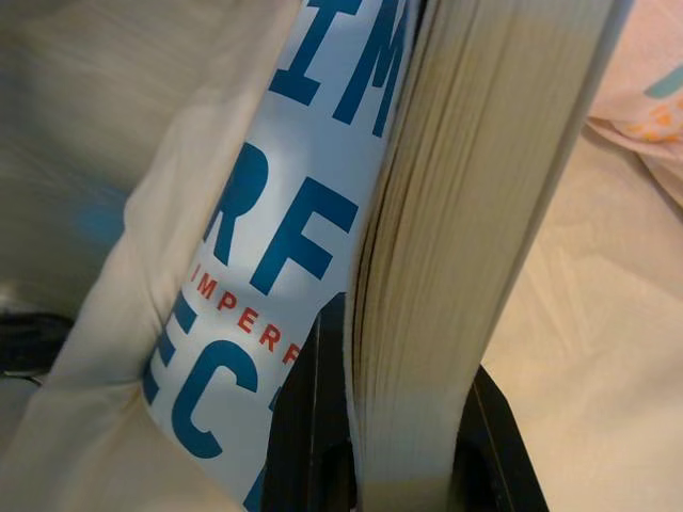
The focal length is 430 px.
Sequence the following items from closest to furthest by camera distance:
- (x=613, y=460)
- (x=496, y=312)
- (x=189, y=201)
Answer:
(x=496, y=312) → (x=189, y=201) → (x=613, y=460)

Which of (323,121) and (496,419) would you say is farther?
(323,121)

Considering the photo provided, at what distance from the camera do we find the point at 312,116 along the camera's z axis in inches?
5.07

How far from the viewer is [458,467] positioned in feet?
0.214

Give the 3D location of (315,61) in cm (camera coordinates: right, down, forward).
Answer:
(-0.8, -5.8, 13.2)

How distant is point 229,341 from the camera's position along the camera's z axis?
0.132 metres

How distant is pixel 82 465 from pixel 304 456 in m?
0.130

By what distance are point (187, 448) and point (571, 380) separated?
0.594 ft

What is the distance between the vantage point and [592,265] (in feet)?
0.727

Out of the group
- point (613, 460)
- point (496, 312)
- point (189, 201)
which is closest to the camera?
point (496, 312)

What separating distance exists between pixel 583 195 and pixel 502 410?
184mm

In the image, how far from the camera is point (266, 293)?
0.419 ft

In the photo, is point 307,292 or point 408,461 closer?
point 408,461

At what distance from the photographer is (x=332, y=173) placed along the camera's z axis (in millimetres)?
123

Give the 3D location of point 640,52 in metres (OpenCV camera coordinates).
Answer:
(0.120, -0.080, 0.177)

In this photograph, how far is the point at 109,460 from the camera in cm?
15.5

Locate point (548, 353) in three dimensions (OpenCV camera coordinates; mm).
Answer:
(102, 50, 217)

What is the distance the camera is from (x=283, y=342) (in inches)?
4.87

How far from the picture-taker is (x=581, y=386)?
21.8cm

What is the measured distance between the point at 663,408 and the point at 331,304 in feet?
0.766

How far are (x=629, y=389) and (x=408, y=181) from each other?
236 millimetres

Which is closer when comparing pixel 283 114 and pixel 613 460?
pixel 283 114

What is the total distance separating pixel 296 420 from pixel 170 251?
112 mm
